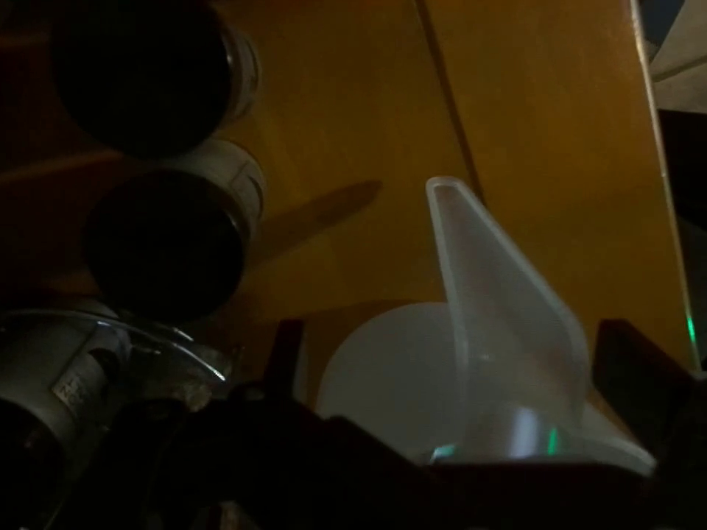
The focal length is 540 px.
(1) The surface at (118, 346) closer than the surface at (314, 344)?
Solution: yes
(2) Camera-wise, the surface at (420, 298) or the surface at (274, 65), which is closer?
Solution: the surface at (274, 65)
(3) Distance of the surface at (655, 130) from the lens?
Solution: 237 millimeters
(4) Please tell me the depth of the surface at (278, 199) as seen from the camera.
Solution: 235 millimeters
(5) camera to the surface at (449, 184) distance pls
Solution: 228 millimeters
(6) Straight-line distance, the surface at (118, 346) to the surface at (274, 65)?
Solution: 131 millimeters
